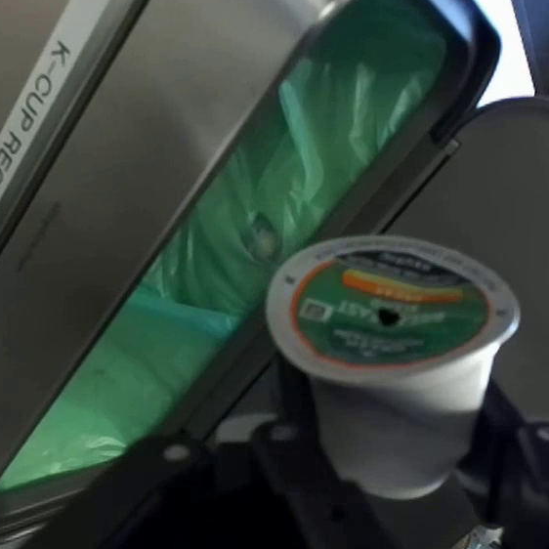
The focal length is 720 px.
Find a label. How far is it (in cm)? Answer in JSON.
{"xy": [391, 310], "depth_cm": 14.8}
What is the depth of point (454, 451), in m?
0.15
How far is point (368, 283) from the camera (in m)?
0.15
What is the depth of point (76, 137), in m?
0.19
